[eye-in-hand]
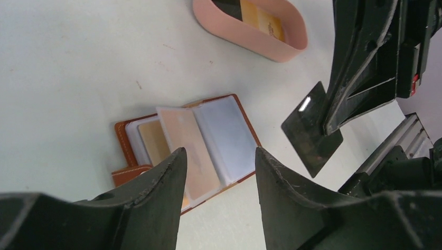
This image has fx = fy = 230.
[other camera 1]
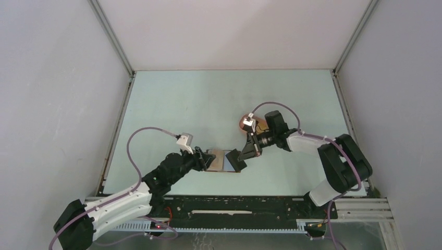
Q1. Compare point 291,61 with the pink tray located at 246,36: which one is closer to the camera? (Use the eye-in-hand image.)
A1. Pretty sure it's the pink tray located at 246,36.

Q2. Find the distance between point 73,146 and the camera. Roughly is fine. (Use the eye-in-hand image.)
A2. Its depth is about 0.19 m.

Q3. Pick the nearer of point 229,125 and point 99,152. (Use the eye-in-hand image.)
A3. Point 99,152, it seems.

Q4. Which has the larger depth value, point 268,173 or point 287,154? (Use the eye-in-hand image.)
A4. Point 287,154 is farther.

